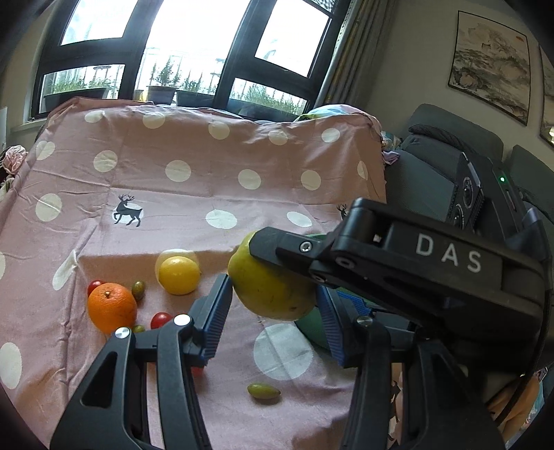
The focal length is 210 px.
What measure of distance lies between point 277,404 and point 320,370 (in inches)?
2.30

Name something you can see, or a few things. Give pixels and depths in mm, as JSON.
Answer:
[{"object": "grey sofa", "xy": [433, 166], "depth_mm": 748}, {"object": "lemon", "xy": [179, 274], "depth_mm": 239}, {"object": "cloth", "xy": [173, 208], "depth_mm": 401}, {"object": "large yellow-green mango", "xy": [272, 291], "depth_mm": 106}]

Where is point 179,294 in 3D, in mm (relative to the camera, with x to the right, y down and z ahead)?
(-127, 88, 245)

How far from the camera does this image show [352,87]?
1.089m

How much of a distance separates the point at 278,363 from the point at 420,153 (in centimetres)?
105.4

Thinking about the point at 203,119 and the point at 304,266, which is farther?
the point at 203,119

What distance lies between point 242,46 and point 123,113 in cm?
87.6

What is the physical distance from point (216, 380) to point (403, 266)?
8.69 inches

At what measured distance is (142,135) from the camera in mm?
438

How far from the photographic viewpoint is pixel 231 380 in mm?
177

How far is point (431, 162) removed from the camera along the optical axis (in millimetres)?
761

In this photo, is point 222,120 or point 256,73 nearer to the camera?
point 222,120

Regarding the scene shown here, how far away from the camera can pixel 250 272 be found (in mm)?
108

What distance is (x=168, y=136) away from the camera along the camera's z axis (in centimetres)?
47.7

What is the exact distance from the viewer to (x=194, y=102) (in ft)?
3.407

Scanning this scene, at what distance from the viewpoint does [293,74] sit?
3.739ft

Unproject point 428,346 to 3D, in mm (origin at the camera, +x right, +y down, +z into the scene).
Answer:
(59, 47, 57)
